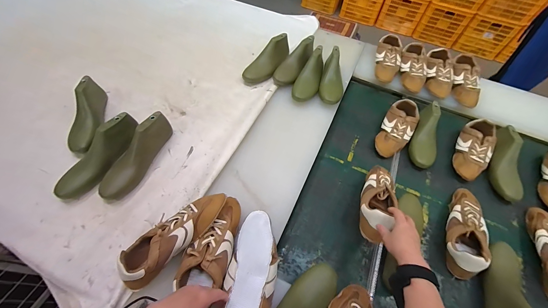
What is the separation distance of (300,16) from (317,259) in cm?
113.6

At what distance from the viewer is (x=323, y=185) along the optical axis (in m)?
0.752

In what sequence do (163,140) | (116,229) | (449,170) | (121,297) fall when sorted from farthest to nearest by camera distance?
(449,170)
(163,140)
(116,229)
(121,297)

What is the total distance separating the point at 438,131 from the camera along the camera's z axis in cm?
91.7

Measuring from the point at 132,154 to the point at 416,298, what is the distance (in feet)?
2.329

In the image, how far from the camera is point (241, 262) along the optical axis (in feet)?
1.713

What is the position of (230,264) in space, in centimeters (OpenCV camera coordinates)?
(-9.8, 25.1, 54.1)

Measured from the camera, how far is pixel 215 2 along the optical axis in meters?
1.216

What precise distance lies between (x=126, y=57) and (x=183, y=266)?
2.652 ft

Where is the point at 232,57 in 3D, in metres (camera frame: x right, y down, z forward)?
(-0.176, -0.409, 1.009)

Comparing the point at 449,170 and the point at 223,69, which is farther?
the point at 223,69

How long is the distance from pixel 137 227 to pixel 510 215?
1.077m

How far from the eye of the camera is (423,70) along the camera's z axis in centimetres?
95.4

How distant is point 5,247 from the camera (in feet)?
1.826

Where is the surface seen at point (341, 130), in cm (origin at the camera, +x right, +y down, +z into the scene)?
(24.8, -8.6, 87.8)

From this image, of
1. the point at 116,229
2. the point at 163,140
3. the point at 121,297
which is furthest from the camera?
the point at 163,140

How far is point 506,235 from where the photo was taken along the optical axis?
68.8 cm

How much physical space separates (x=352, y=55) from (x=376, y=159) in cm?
52.7

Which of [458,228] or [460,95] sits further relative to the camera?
[460,95]

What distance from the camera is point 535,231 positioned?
67.4cm

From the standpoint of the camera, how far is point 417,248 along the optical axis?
1.417ft

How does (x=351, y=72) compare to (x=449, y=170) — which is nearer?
(x=449, y=170)

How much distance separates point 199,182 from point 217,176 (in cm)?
5.2
